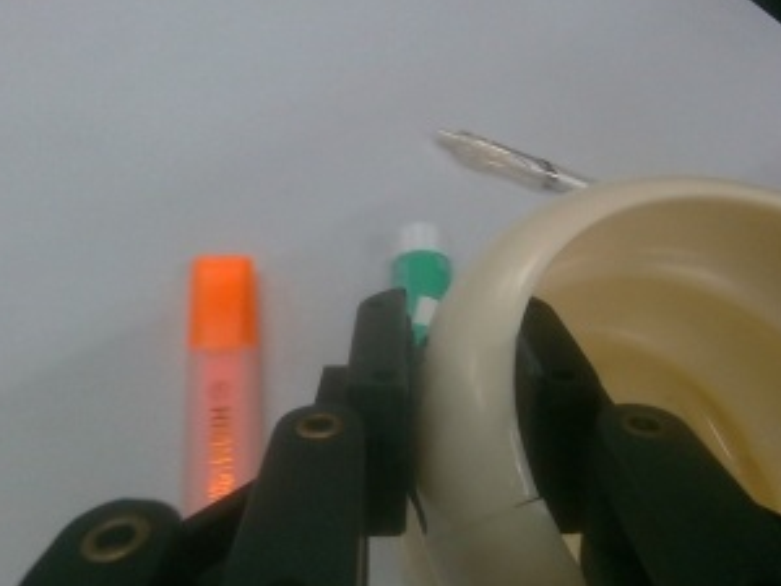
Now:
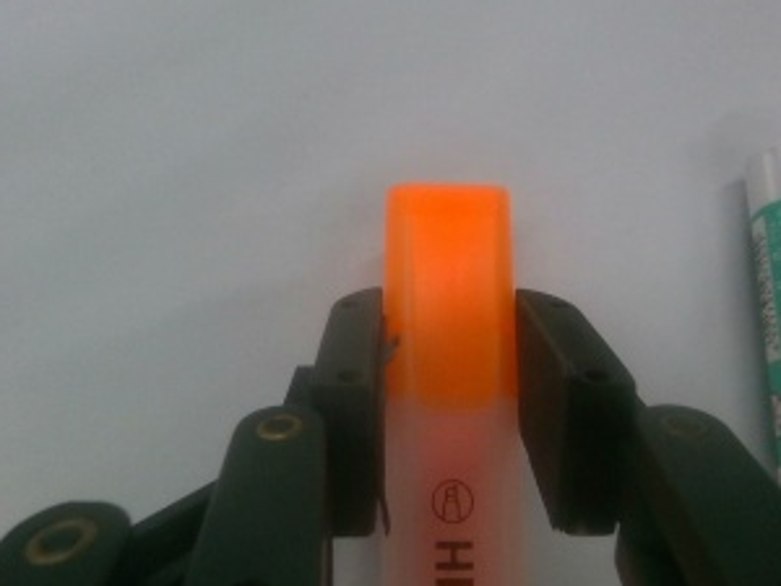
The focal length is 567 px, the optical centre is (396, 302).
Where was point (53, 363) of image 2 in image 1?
out of view
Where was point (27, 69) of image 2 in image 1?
out of view
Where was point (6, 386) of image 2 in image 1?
out of view
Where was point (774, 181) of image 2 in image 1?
[394, 250]
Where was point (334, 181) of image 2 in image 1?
[153, 246]
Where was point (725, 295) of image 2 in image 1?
hidden
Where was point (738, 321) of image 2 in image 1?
hidden
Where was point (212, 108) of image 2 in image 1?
[86, 205]
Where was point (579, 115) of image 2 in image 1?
[305, 219]
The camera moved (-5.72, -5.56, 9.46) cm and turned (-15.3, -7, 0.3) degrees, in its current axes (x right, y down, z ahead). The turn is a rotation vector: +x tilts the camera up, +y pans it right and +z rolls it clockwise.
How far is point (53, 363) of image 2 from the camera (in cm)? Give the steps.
Match in image 1: out of view, so can't triangulate
Depth by eye ~ 11.8 cm
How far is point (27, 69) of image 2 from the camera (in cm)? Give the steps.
Match in image 1: out of view, so can't triangulate
Depth by eye ~ 13.4 cm
